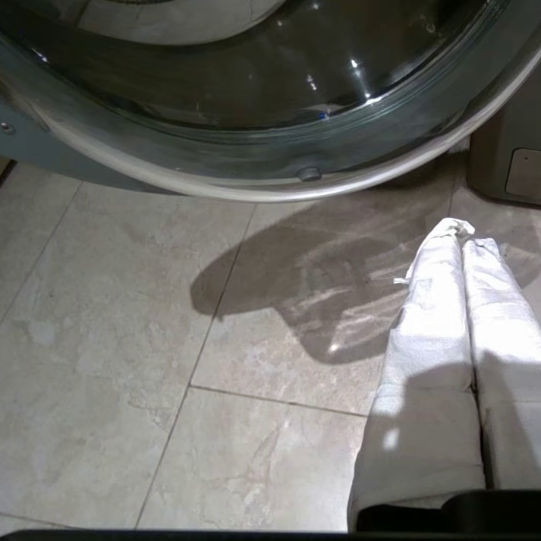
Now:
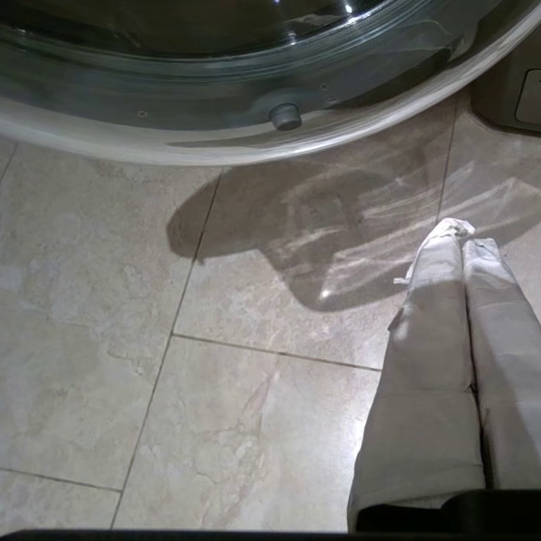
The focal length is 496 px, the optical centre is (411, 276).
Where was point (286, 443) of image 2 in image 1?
[293, 490]
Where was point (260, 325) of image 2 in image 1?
[272, 377]
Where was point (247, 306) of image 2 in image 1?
[261, 359]
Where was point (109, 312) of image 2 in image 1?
[132, 365]
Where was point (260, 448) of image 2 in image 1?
[267, 496]
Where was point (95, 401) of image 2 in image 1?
[112, 449]
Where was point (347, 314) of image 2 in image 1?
[353, 366]
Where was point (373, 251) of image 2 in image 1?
[379, 309]
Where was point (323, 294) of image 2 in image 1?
[332, 347]
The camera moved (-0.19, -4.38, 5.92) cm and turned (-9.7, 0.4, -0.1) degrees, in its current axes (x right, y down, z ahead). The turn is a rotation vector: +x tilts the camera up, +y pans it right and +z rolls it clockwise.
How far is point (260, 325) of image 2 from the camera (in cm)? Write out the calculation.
Match in image 1: (272, 377)
Lens distortion: small
Corrected for the turn = (272, 377) rotated by (9.7, -0.4, 0.1) degrees = (271, 292)
Disparity in y = 292 − 325 = -33 px
Pixels from centre = 292 − 276 = 16 px
Depth = (focal length × move down − pixels from centre × move ahead) / disparity = (496 × (-4.38) − 16 × 5.92) / (-33) = (-2172.48 − 94.72) / (-33) = -2267.2 / (-33) = 68.7 cm
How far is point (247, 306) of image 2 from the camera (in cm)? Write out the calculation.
Match in image 1: (261, 359)
Lens distortion: small
Corrected for the turn = (261, 359) rotated by (9.7, -0.4, 0.1) degrees = (259, 274)
Disparity in y = 274 − 306 = -32 px
Pixels from centre = 274 − 276 = -2 px
Depth = (focal length × move down − pixels from centre × move ahead) / disparity = (496 × (-4.38) − (-2) × 5.92) / (-32) = (-2172.48 − (-11.84)) / (-32) = -2160.64 / (-32) = 67.5 cm
